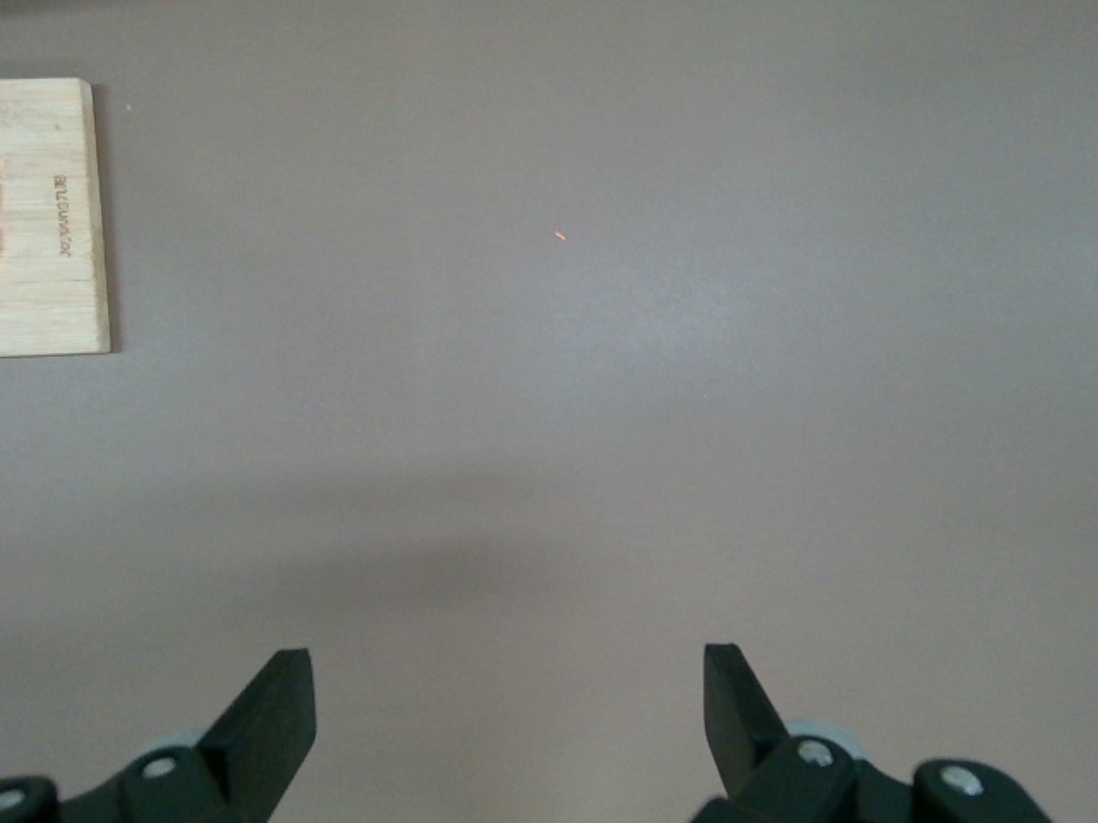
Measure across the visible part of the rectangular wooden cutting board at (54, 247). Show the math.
True size ≈ 24.0 cm
Edges: (54, 79), (54, 354)
Size in pixels = 354 - 79 = 275 px
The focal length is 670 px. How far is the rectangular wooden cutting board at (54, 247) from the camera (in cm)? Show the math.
Distance = focal length × true size / size in pixels = 670 × 24.0 / 275 = 58.5 cm
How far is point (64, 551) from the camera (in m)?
0.611
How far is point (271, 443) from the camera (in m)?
0.606
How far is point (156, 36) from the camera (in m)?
0.586
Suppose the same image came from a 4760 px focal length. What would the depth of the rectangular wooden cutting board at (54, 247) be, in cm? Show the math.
Distance = focal length × true size / size in pixels = 4760 × 24.0 / 275 = 415.4 cm
